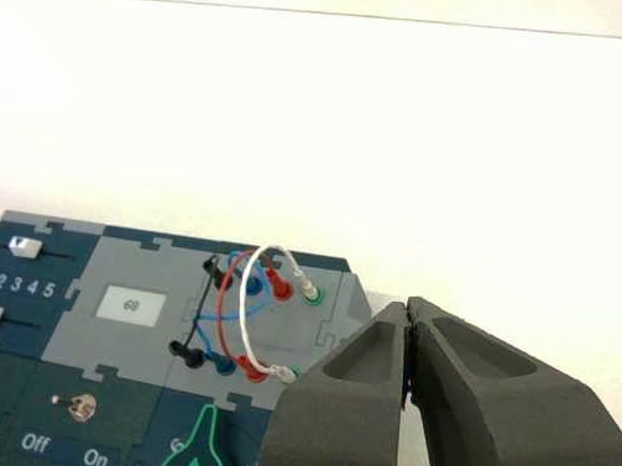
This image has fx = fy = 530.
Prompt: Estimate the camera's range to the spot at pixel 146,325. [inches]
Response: Relative to the camera, the spot at pixel 146,325 sits at a depth of 15 inches.

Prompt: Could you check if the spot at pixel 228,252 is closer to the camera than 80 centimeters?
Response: Yes

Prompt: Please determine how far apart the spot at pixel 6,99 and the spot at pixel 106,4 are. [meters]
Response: The 3D distance between the spot at pixel 6,99 and the spot at pixel 106,4 comes to 0.18 meters.

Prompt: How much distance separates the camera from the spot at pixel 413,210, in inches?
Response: Measured from the camera, the spot at pixel 413,210 is 19 inches away.

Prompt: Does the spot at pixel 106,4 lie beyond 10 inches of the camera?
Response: Yes

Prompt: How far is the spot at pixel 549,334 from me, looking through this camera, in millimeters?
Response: The z-distance from the camera to the spot at pixel 549,334 is 391 millimeters.

